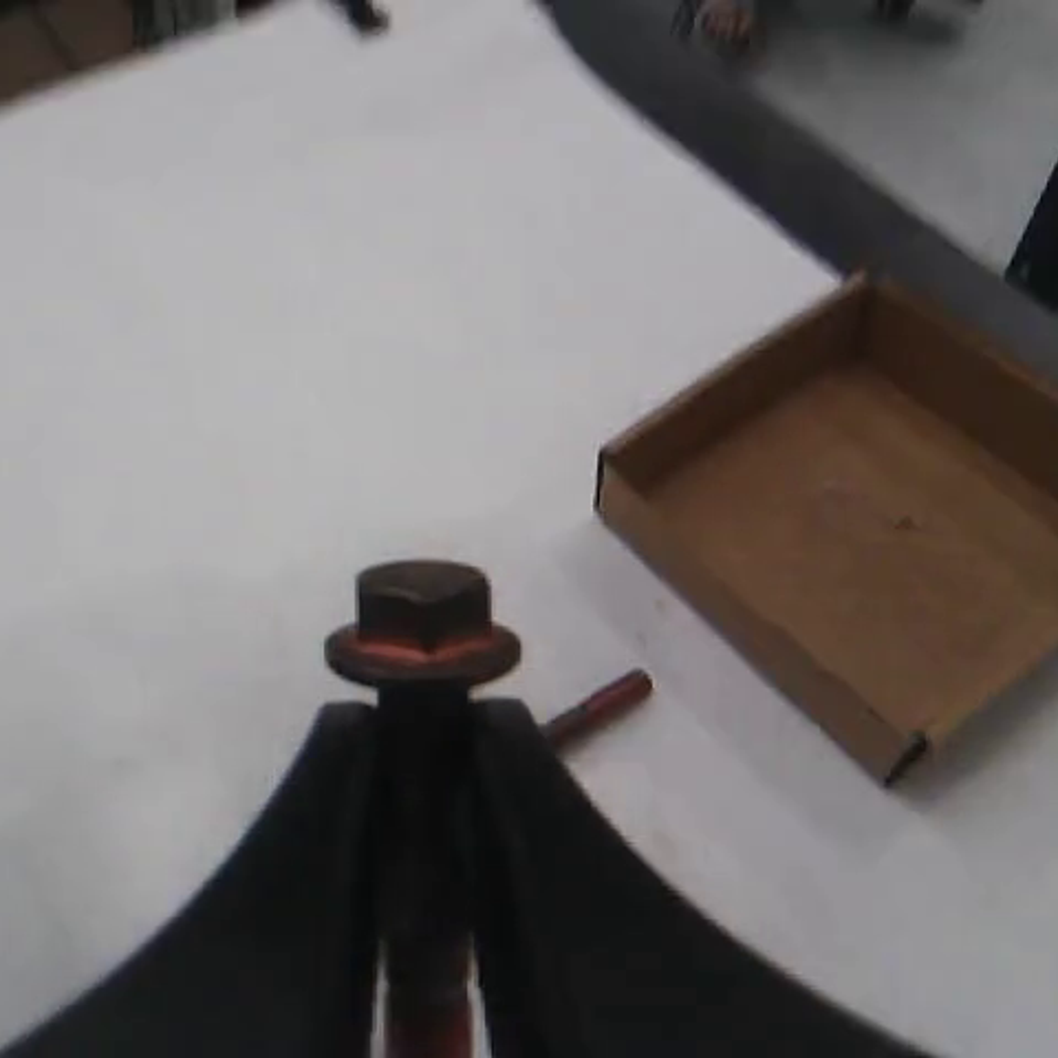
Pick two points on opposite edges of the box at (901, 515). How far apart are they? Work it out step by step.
Real size ~ 16.3 cm
Edges: (734, 355), (1048, 655)
Apparent size = sqrt((1048 - 734)**2 + (655 - 355)**2) = 434 px
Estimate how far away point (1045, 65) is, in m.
1.994
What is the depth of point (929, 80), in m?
1.990
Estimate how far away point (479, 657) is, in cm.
10.6
